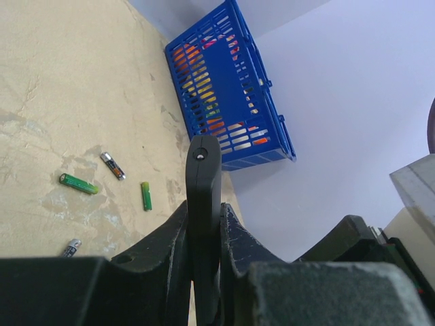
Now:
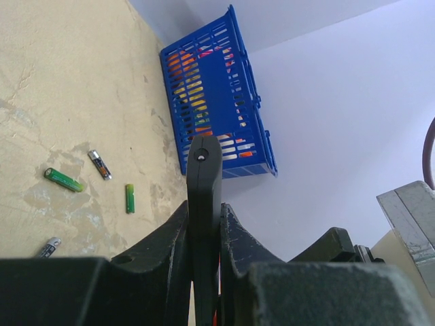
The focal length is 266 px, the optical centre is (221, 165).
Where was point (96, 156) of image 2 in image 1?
[109, 158]
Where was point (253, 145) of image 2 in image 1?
[266, 131]
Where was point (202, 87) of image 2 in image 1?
[209, 79]
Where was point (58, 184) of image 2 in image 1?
[73, 188]
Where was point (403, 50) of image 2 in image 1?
[423, 11]
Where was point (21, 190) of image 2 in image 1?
[38, 197]
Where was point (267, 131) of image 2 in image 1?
[281, 116]
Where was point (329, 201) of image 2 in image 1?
[353, 181]
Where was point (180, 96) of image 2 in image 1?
[188, 90]
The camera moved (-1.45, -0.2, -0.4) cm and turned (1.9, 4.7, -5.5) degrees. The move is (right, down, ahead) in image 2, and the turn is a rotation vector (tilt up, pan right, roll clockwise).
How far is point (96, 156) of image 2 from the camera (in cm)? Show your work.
Match in image 1: (109, 158)
Lens distortion: small
With the camera's turn undone = (109, 158) rotated by (-1.9, -4.7, 5.5) degrees = (83, 155)
Disparity in x = 83 - 96 = -13 px
Pixels from centre = 83 - 221 = -138 px
Depth = (focal length · move right - pixels from centre · move ahead) / disparity = (266 · (-1.45) - (-138) · (-0.4)) / (-13) = (-385.7 - 55.2) / (-13) = -440.9 / (-13) = 33.9 cm
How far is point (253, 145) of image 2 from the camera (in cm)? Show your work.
Match in image 1: (266, 131)
Lens distortion: small
With the camera's turn undone = (266, 131) rotated by (-1.9, -4.7, 5.5) degrees = (246, 144)
Disparity in x = 246 - 253 = -7 px, too small to triangulate
Depth ≈ 56.4 cm
